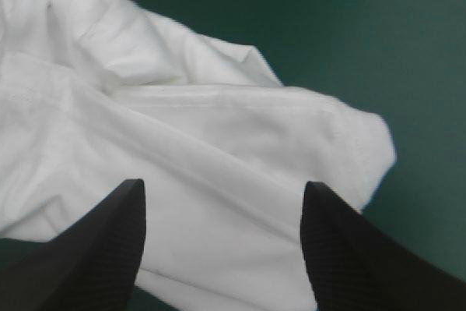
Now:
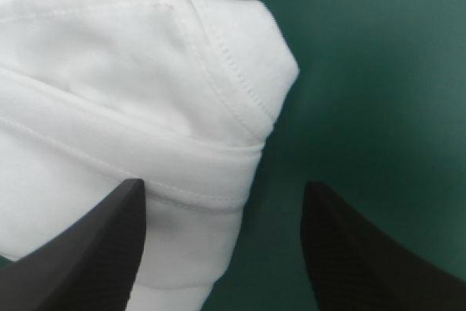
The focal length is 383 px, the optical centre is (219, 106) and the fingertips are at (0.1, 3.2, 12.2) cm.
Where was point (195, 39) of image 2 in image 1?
[341, 135]
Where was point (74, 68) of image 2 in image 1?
[248, 144]
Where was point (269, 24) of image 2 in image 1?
[384, 130]
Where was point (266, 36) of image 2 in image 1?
[381, 137]
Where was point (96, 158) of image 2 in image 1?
[254, 207]
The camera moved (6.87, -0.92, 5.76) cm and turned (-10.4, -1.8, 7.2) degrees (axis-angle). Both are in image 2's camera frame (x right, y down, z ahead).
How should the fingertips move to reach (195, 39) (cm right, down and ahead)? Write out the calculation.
Match in image 1: (341, 135)
Lens distortion: small
Corrected for the turn = (341, 135) rotated by (10.4, 1.8, -7.2) degrees = (354, 49)
Parallax in x = 354 - 195 = 159 px
Pixels from centre = 354 - 219 = 135 px
Depth = (focal length × move right - pixels from centre × move ahead) / parallax = (383 × 6.87 - 135 × 5.76) / 159 = (2631.21 - 777.6) / 159 = 1853.61 / 159 = 11.7 cm
Right of the camera = (x - centre x) × depth / focal length = (195 - 219) × 11.7 / 383 = -0.7 cm
Down from the camera = (y - centre y) × depth / focal length = (39 - 106) × 11.7 / 383 = -2.0 cm
From the fingertips = (right, down, depth) - fingertips = (-0.7, -2.0, 11.7) - (0.1, 3.2, 12.2) = (-0.8, -5.2, -0.5) cm
If I closed now, would that point be between the fingertips? no
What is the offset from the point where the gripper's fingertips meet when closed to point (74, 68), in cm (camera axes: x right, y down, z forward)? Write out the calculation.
Match in image 1: (248, 144)
Lens distortion: small
Corrected for the turn = (248, 144) rotated by (10.4, 1.8, -7.2) degrees = (260, 70)
Parallax in x = 260 - 74 = 186 px
Pixels from centre = 260 - 219 = 41 px
Depth = (focal length × move right - pixels from centre × move ahead) / parallax = (383 × 6.87 - 41 × 5.76) / 186 = (2631.21 - 236.16) / 186 = 2395.05 / 186 = 12.9 cm
Right of the camera = (x - centre x) × depth / focal length = (74 - 219) × 12.9 / 383 = -4.9 cm
Down from the camera = (y - centre y) × depth / focal length = (68 - 106) × 12.9 / 383 = -1.3 cm
From the fingertips = (right, down, depth) - fingertips = (-4.9, -1.3, 12.9) - (0.1, 3.2, 12.2) = (-5.0, -4.5, 0.7) cm
If I closed now, would that point be between the fingertips? no
